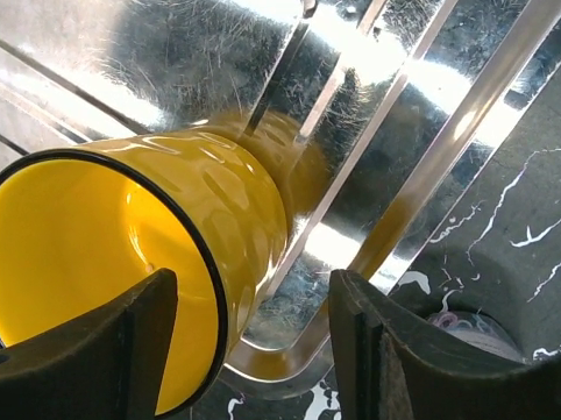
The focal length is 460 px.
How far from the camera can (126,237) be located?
0.660 feet

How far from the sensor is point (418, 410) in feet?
0.21

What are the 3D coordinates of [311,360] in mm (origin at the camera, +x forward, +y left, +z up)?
(210, -14, -70)

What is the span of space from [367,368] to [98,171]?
0.402 ft

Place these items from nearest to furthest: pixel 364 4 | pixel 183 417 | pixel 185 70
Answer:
pixel 364 4 < pixel 185 70 < pixel 183 417

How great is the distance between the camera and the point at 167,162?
0.13 meters

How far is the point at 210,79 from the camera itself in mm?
196

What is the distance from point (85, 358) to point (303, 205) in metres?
0.14

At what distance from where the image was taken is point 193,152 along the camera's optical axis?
0.15 metres

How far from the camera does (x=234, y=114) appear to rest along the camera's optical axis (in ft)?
0.65

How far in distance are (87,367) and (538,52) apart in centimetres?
16.4

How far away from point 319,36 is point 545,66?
8.1 cm

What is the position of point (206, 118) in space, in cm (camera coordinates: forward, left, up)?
(20.1, 3.2, 4.0)

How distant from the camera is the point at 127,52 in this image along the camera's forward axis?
20.2 centimetres

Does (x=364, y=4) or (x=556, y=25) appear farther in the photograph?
(x=364, y=4)

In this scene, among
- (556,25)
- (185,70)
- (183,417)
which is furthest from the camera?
(183,417)

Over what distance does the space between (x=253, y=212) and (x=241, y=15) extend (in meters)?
0.08

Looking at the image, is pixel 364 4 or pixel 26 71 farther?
pixel 26 71

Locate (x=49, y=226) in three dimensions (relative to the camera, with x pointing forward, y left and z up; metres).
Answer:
(0.162, 0.082, -0.006)

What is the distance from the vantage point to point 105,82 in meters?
0.21

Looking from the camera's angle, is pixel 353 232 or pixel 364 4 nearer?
pixel 364 4

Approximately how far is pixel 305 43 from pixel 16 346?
5.81 inches

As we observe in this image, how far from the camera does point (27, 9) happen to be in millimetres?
209
